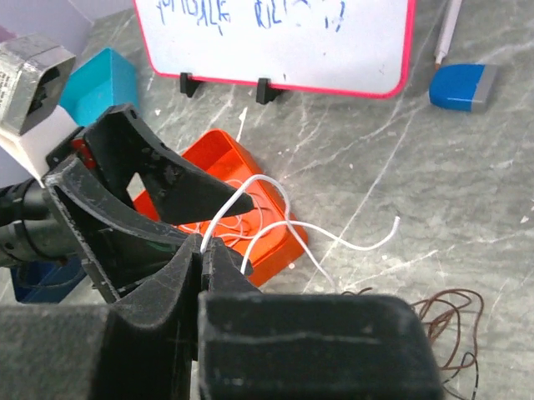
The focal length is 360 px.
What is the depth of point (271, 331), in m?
0.031
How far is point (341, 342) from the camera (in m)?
0.031
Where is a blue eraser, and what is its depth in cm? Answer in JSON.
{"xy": [463, 81], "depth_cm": 35.1}
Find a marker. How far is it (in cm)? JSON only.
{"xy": [451, 18], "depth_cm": 39.0}
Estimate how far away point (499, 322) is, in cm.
29.7
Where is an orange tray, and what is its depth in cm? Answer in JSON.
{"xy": [218, 154], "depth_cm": 50.0}
